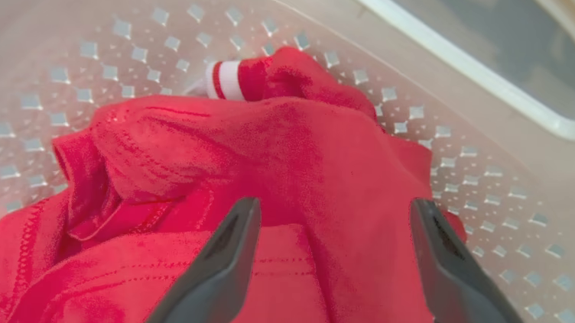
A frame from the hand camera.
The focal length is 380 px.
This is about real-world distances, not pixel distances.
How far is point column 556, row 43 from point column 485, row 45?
around 2.3in
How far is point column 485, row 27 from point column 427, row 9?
around 1.7in
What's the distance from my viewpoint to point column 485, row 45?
around 9.7in
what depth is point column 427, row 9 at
around 10.0in
